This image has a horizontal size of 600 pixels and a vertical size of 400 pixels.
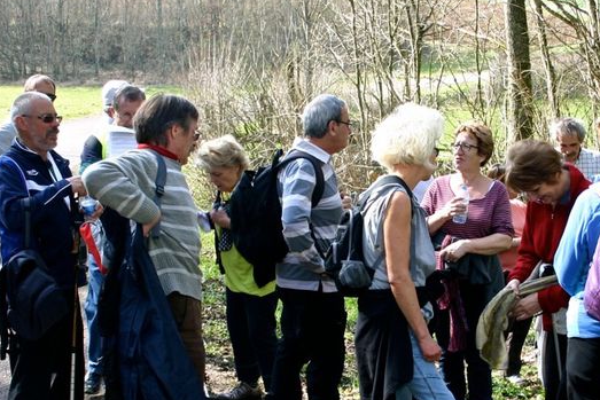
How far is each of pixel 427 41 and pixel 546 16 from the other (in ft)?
4.40

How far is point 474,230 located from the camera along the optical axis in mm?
5961

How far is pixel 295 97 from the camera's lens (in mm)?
13822

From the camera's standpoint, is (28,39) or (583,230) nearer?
(583,230)

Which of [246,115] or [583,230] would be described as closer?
[583,230]

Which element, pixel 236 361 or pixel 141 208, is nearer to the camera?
pixel 141 208

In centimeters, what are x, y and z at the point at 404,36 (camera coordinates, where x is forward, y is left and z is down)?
(1081, -113, -176)

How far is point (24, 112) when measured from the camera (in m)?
5.19

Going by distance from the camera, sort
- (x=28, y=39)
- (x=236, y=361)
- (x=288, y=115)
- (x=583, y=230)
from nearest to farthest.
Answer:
(x=583, y=230), (x=236, y=361), (x=288, y=115), (x=28, y=39)

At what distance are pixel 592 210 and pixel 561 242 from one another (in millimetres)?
223

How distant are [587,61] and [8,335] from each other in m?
6.23

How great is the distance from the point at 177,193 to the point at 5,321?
4.16ft

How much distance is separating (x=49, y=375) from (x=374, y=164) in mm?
7018

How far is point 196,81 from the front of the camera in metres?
17.0

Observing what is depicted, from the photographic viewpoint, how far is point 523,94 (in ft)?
33.4

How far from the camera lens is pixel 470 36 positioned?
1059 cm

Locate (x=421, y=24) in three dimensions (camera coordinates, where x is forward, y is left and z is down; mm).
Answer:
(10684, -1298, -1863)

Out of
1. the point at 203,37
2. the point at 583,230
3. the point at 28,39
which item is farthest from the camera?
the point at 28,39

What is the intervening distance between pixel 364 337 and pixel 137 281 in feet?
3.83

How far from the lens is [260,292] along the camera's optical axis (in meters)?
6.34

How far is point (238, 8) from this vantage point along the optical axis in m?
19.8

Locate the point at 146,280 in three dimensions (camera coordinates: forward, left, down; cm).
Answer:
(424, 64, 34)

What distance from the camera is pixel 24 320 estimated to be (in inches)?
189
